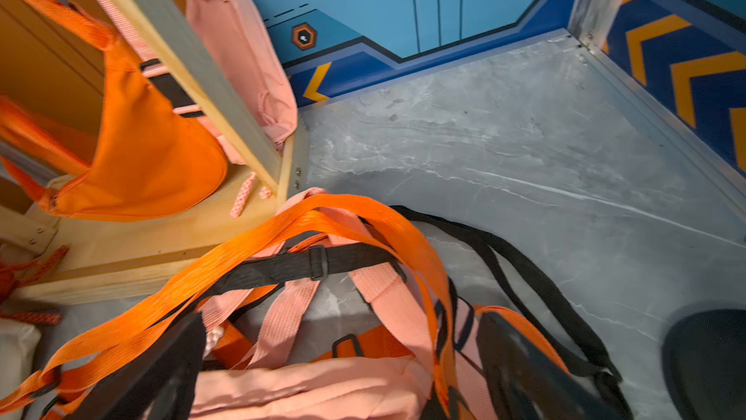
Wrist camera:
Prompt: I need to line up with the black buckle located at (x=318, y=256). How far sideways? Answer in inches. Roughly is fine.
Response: 1 inch left

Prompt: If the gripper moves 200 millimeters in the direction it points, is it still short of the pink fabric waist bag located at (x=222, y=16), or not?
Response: yes

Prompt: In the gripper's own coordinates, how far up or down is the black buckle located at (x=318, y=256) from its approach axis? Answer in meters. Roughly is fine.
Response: down 0.11 meters

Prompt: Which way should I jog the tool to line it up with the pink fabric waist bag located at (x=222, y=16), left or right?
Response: left

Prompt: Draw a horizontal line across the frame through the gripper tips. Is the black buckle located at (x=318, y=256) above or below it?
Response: above

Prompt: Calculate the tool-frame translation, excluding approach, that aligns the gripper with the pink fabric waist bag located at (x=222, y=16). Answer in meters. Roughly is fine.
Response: left 0.16 meters, up 0.09 meters

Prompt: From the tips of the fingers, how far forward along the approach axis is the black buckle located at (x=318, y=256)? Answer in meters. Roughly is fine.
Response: 0.15 meters

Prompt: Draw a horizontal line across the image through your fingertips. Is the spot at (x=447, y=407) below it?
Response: yes

